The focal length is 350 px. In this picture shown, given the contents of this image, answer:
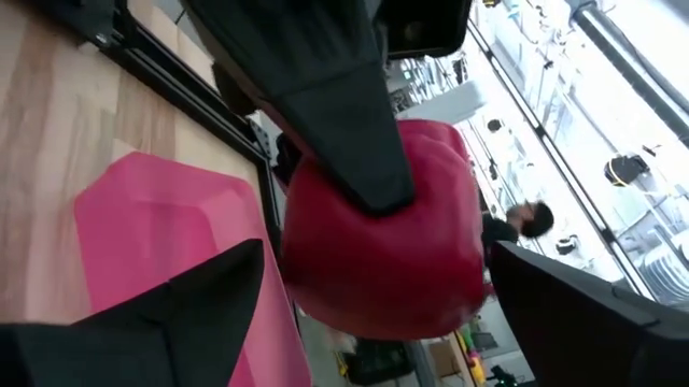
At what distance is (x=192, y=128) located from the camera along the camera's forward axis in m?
0.485

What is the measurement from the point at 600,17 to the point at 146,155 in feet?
12.783

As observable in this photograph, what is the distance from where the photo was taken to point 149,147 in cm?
39.1

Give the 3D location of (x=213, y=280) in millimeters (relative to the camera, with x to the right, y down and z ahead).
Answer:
(-28, 19, 76)

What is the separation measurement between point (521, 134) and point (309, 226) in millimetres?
4642

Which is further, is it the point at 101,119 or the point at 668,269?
the point at 668,269

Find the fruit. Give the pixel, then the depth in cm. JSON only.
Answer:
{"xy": [389, 237], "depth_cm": 7.8}

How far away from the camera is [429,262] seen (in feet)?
0.254

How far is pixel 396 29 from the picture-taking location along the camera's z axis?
6.44 inches

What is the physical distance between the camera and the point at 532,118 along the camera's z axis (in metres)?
4.036

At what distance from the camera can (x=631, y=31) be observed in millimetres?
2796

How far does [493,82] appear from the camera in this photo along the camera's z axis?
4.473 meters

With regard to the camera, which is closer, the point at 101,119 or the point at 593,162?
the point at 101,119

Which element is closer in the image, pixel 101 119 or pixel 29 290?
pixel 29 290

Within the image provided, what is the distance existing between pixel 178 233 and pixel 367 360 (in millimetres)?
2751

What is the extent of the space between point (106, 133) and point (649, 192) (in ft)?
12.469

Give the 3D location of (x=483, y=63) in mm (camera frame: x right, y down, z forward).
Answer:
(1824, -1715, 4577)

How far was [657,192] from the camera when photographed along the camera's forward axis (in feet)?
9.373
